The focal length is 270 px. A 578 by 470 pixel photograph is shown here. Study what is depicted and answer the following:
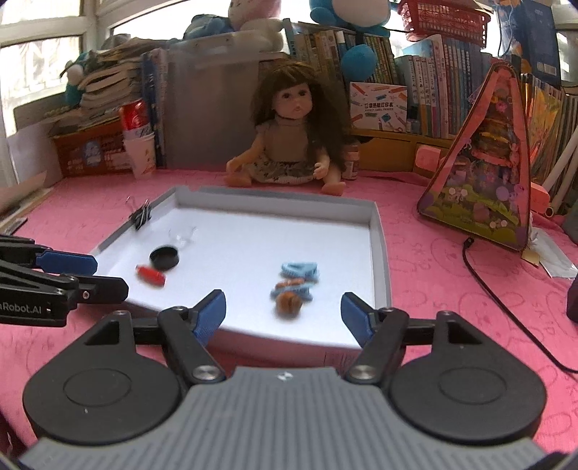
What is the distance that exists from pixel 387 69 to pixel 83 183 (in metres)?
0.795

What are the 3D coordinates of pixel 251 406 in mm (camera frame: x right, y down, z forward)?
(-7, 36, 46)

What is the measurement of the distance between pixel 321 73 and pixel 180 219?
0.337 m

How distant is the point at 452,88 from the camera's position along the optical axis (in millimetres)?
434

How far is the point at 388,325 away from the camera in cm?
8.1

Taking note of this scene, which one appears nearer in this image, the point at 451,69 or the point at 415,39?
the point at 451,69

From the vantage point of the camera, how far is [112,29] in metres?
0.626

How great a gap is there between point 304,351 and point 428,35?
62.8 cm

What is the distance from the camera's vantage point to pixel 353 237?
32.7 centimetres

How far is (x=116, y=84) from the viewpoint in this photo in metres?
0.488

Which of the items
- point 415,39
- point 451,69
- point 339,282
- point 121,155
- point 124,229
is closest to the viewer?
point 339,282

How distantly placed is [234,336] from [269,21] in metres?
0.626

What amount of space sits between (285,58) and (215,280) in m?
0.455

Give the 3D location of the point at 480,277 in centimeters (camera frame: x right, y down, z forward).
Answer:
(22.7, 5.6, 25.1)

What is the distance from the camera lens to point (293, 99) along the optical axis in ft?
1.342

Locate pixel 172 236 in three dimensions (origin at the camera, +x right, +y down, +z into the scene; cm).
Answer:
(-14.6, 0.8, 32.9)

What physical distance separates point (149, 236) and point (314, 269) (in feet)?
0.727

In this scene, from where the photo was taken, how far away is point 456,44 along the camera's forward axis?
381 millimetres

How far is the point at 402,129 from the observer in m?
0.484

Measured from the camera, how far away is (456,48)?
387 mm

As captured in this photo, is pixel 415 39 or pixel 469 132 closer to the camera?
pixel 469 132

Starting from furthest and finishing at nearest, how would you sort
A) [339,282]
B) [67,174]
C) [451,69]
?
[67,174]
[451,69]
[339,282]

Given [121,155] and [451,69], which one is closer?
[451,69]
